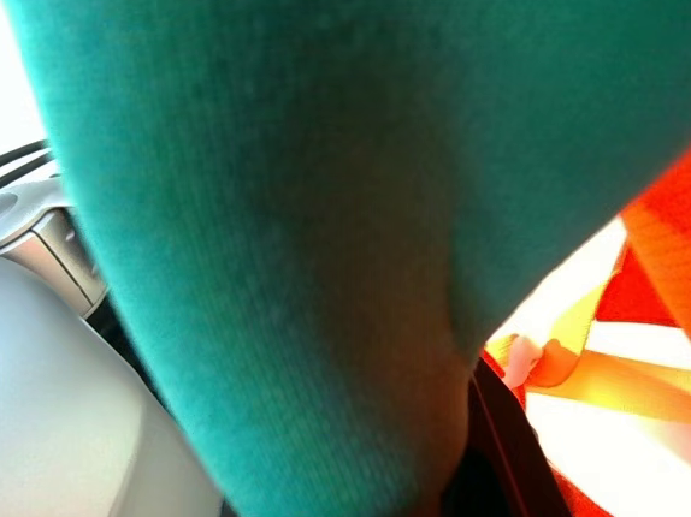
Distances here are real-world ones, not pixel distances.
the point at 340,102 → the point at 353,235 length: 1.3 cm
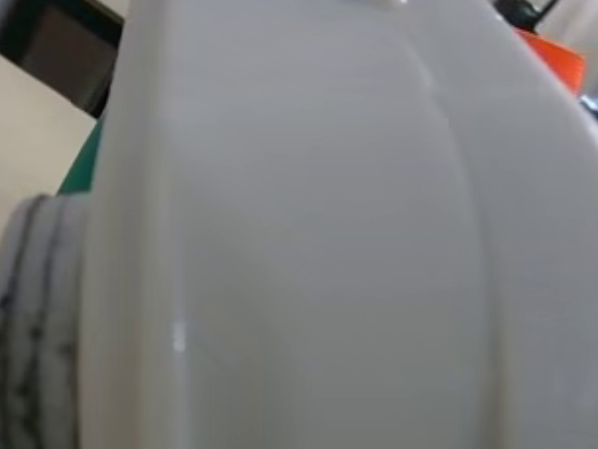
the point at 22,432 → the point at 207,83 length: 3.5 cm
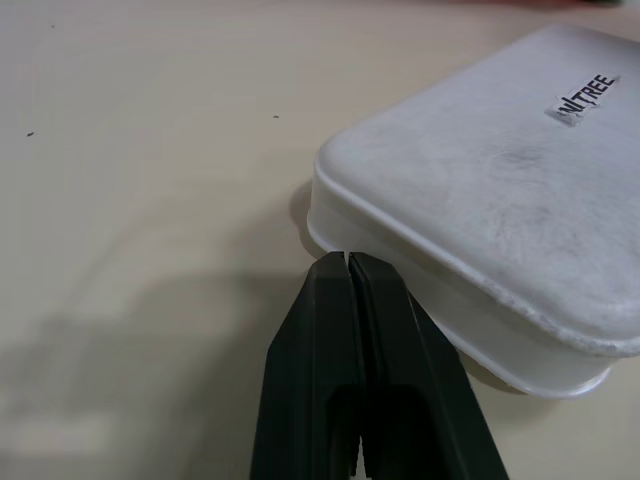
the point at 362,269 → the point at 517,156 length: 5.7 cm
